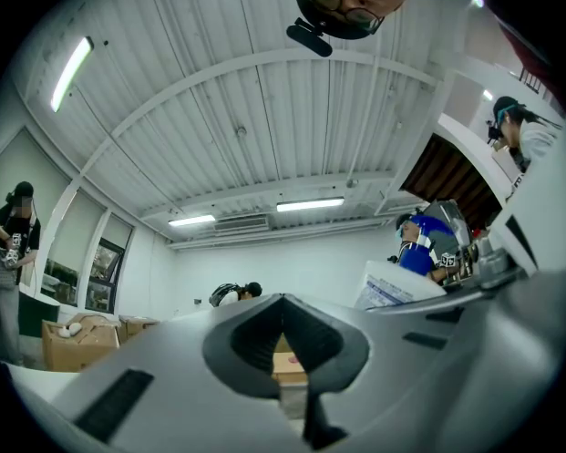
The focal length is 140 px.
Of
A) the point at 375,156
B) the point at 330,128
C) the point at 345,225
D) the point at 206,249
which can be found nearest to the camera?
the point at 330,128

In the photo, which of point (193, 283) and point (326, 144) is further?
point (193, 283)

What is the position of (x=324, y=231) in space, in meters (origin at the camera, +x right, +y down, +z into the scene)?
(1.023, 0.112, 3.264)

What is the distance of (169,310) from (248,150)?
4.439 metres

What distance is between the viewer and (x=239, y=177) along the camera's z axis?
6.907 ft

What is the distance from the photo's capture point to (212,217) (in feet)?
8.056

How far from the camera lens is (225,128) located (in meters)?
1.392

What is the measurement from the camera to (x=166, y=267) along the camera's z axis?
3.157 m

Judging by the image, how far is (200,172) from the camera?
6.270 ft

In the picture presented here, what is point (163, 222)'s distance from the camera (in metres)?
2.918

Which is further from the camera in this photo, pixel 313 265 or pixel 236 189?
pixel 313 265

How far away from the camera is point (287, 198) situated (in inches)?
105.19

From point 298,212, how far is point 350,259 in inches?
66.63

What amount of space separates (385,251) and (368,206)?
1.259m

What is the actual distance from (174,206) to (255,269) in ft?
7.344

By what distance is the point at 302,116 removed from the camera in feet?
4.475

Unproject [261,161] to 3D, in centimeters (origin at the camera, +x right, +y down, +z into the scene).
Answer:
(-32.4, -95.6, 190.2)

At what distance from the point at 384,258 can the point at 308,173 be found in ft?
9.261

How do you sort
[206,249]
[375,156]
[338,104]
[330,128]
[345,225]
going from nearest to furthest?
[338,104], [330,128], [375,156], [345,225], [206,249]

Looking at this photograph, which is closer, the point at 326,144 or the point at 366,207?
the point at 326,144

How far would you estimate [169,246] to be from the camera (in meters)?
3.325

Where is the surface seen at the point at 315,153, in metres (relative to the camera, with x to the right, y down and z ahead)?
(0.479, -1.070, 1.842)

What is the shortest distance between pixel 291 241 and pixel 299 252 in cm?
38.0
